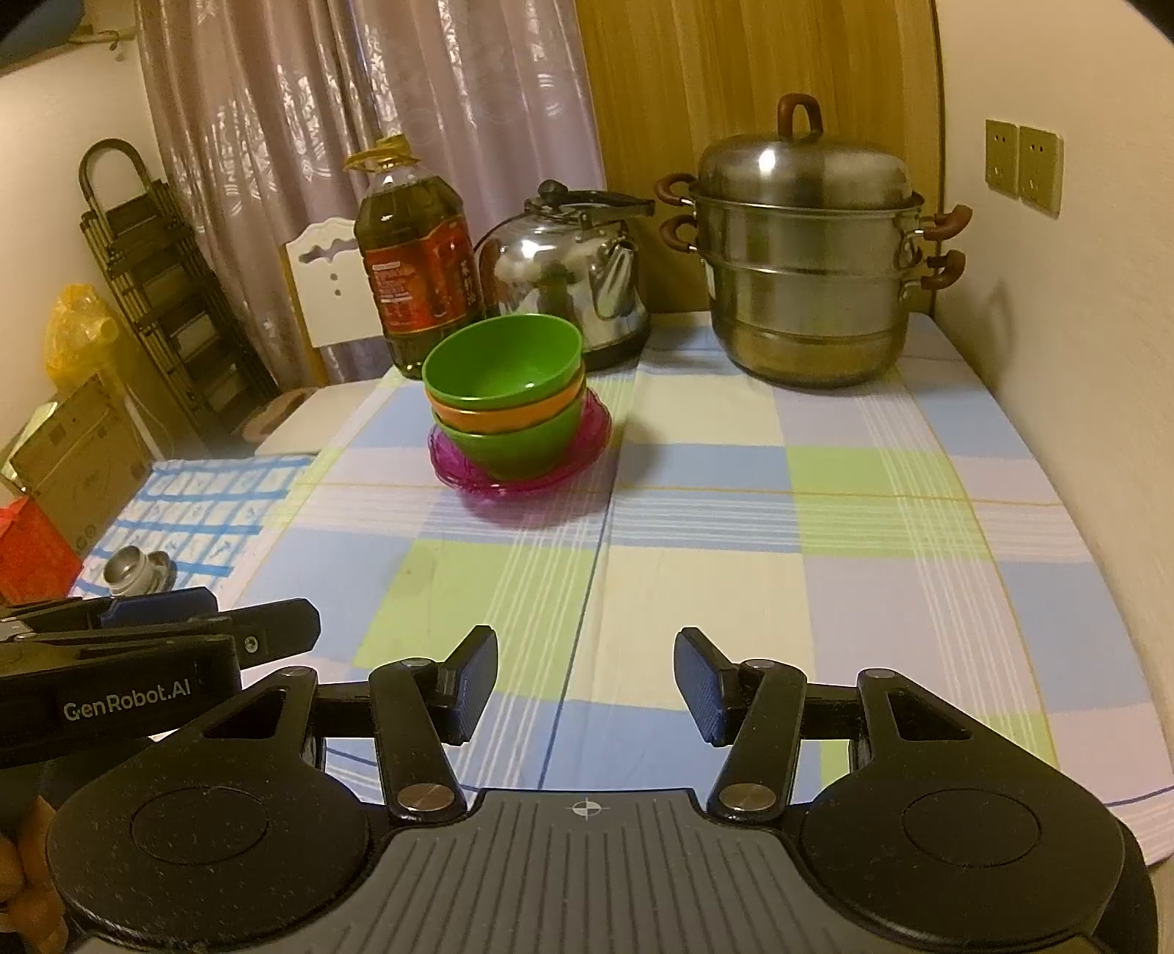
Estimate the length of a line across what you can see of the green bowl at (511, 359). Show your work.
Actual span ≈ 14.6 cm
Opposite edges: (423, 375), (581, 348)
Span in the image = √((581 - 423)² + (375 - 348)²) = 160 px
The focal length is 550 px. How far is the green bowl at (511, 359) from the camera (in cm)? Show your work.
Depth = focal length · actual span / span in the image = 550 · 14.6 / 160 = 50.2 cm
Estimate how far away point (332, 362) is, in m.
1.713
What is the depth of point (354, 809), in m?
0.052
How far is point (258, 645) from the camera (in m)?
0.136
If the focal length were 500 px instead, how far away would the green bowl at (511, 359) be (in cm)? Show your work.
Depth = focal length · actual span / span in the image = 500 · 14.6 / 160 = 45.6 cm
